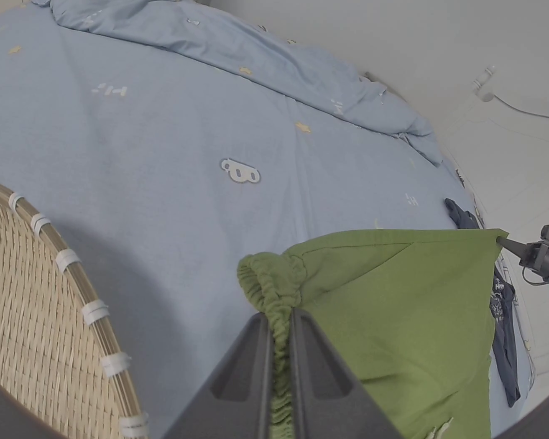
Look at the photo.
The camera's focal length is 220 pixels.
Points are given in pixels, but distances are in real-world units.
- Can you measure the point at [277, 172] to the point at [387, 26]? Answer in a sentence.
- As the crow flies, the point at [277, 172] to the point at [387, 26] is 1.539 m.
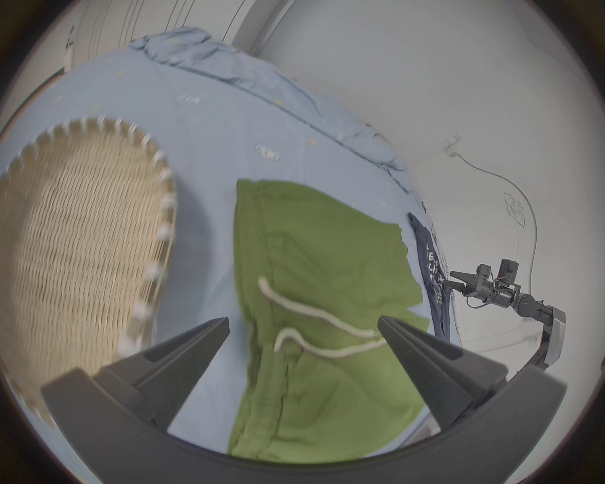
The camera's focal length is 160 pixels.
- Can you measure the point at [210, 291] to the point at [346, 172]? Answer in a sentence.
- As the crow flies, the point at [210, 291] to the point at [346, 172] is 0.449 m.
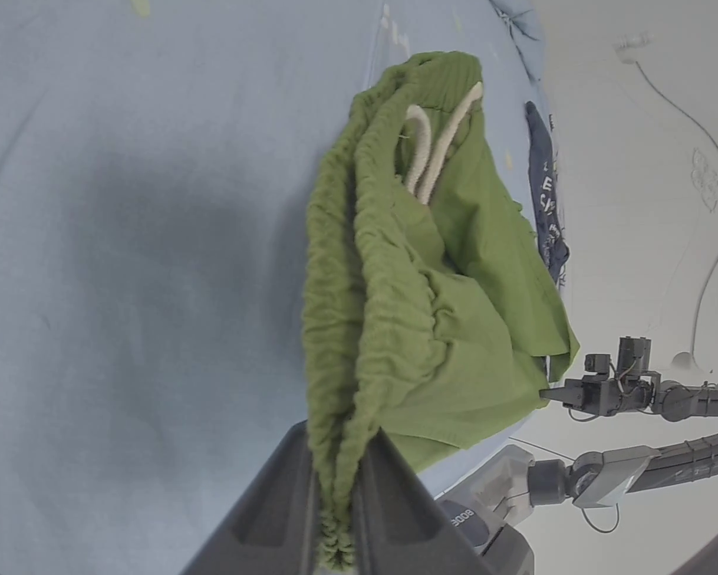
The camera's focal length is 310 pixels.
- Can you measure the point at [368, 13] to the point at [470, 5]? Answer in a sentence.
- As the crow flies, the point at [368, 13] to the point at [470, 5] is 0.423 m.
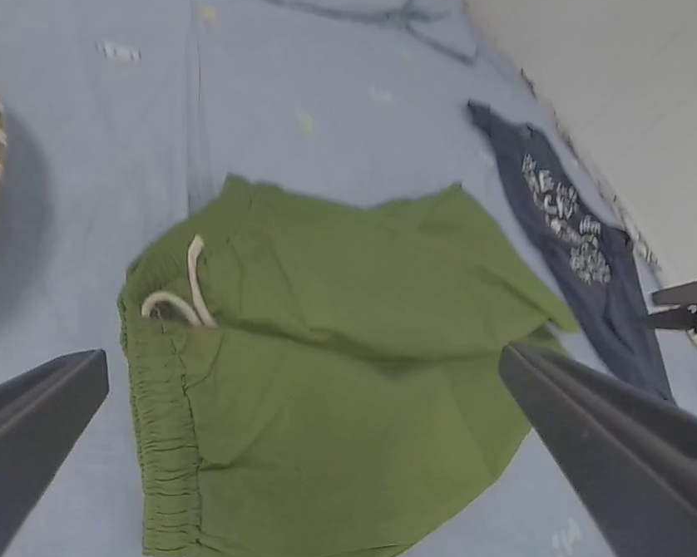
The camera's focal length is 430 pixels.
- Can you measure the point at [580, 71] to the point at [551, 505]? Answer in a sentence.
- As the crow flies, the point at [580, 71] to the point at [551, 505] is 1.090 m.
